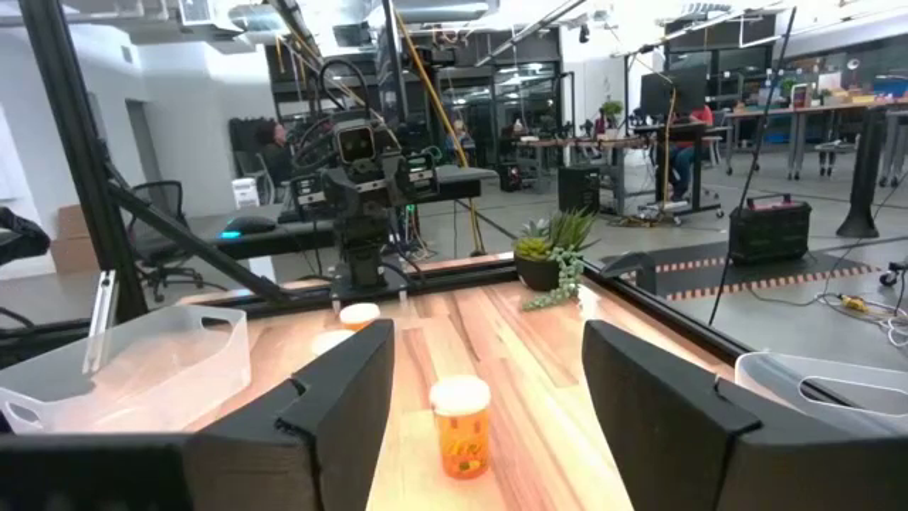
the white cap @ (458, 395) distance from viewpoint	13.8 in.
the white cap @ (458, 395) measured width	1.8 in.
